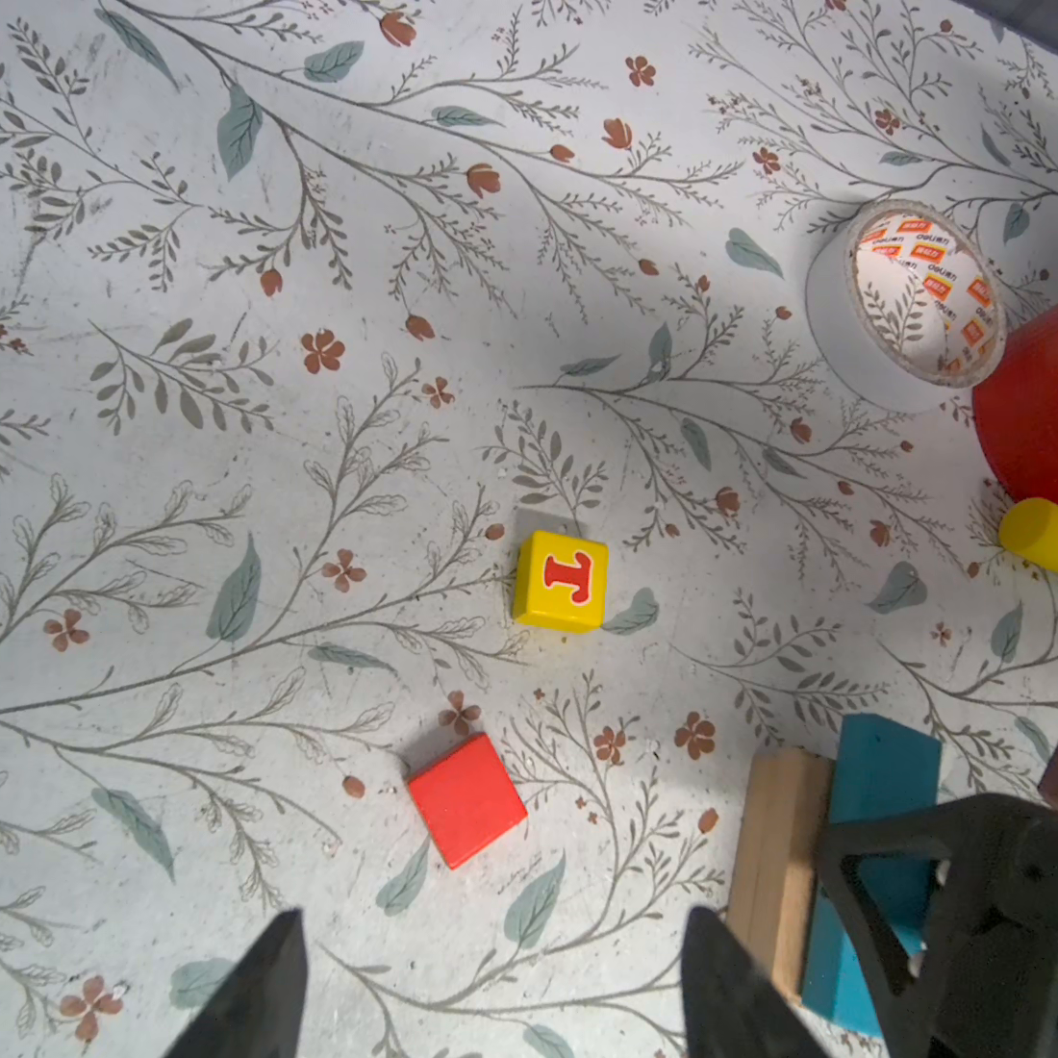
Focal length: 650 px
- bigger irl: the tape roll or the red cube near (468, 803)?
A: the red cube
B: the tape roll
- B
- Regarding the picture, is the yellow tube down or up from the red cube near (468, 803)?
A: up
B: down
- A
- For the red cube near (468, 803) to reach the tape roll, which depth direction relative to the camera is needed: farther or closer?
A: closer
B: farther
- B
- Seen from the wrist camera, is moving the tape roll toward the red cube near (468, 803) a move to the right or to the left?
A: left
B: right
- A
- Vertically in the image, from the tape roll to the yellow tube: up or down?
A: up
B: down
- B
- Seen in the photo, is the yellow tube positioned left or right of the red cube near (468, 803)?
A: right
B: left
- A
